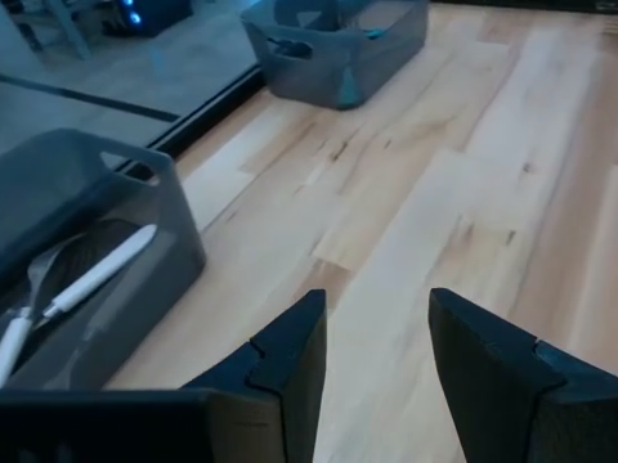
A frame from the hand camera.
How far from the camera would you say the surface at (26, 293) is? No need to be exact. About 31 cm.
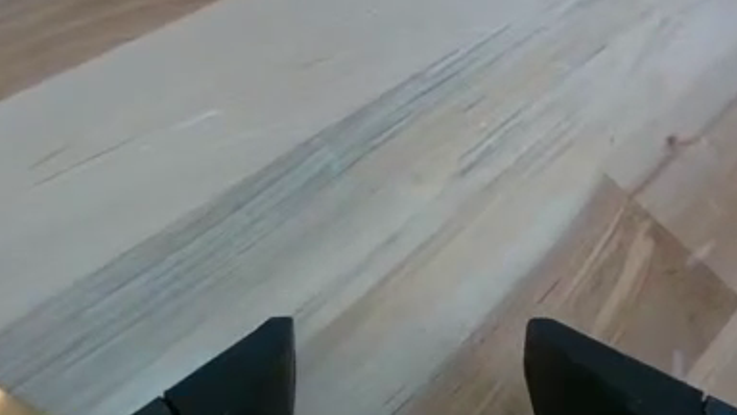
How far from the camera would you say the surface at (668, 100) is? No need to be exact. About 16 cm.
